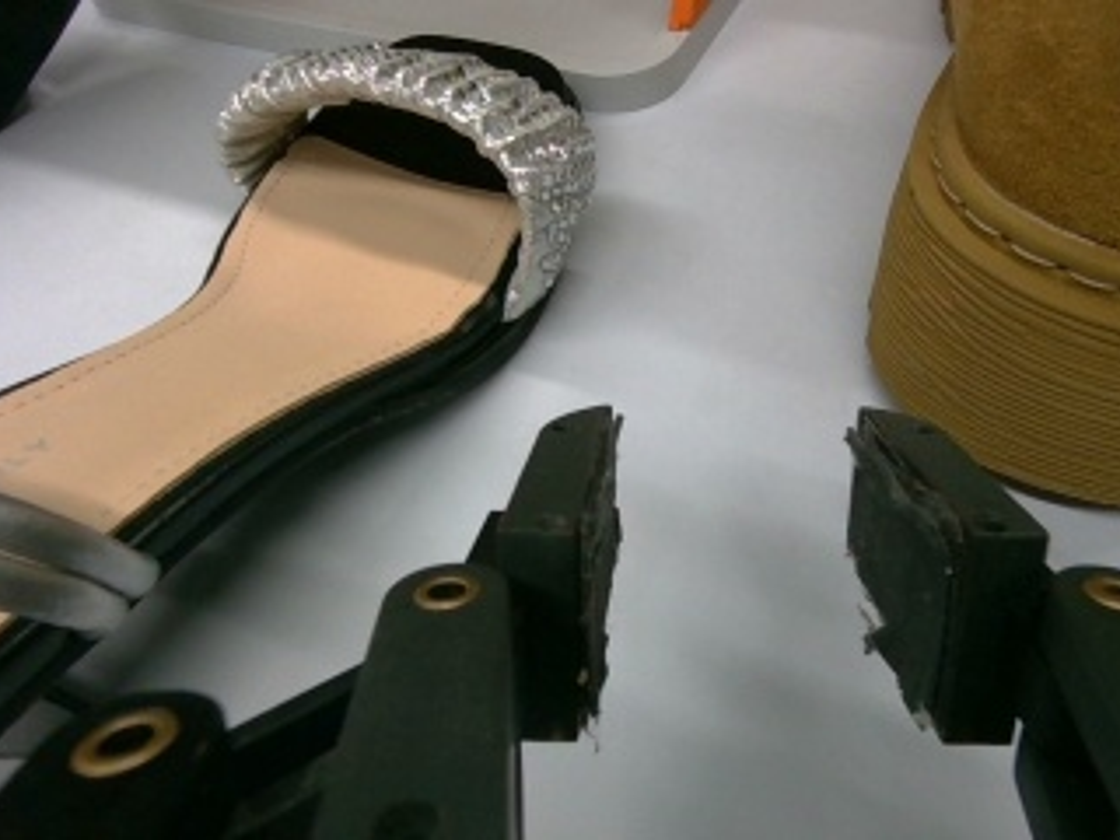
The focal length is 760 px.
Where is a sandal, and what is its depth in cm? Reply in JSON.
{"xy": [365, 302], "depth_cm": 16.1}
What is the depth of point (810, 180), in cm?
20.5
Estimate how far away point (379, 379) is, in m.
0.142
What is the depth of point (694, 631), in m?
0.134
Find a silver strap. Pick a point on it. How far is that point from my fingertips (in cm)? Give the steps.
Where the fingertips would meet: at (727, 463), depth ≈ 11.2 cm
Silver strap: at (22, 561), depth ≈ 8.7 cm
Ahead = object depth − fingertip depth = 8.7 − 11.2 = -2.5 cm
Right of the fingertips ≈ -8.3 cm
Down from the fingertips ≈ 1.0 cm
Total distance = √(ahead² + right² + down²) = √((-2.5)² + (-8.3)² + 1.0²) = 8.7 cm
